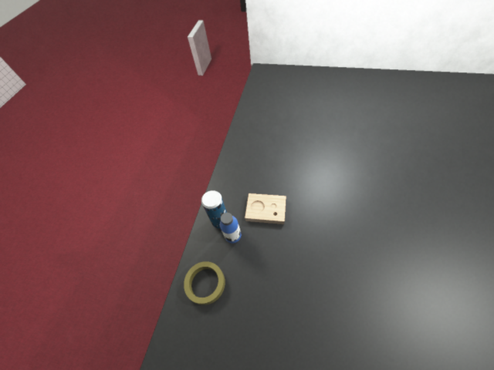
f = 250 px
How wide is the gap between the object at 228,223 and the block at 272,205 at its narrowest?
3.3 centimetres
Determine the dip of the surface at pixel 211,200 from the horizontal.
0 deg
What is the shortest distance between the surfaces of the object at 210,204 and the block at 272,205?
4.9 centimetres
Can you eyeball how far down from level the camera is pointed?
56 deg
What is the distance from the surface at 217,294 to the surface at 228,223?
17.6 centimetres
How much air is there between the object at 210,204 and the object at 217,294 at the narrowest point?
10.4 centimetres
